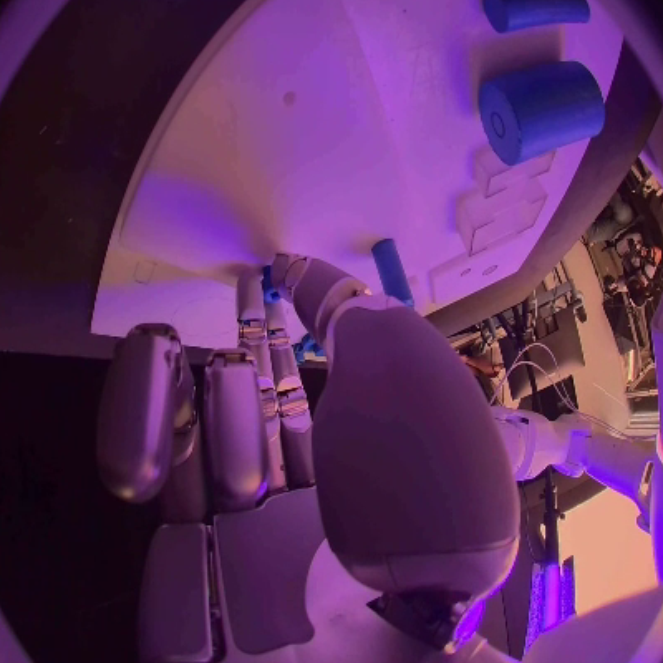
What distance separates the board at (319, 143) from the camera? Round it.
0.08m
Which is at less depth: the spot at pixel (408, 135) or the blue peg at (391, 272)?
The spot at pixel (408, 135)
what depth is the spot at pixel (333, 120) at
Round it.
0.08m
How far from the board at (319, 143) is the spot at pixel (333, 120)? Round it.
0.01m
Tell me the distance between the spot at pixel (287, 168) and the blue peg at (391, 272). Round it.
0.07m
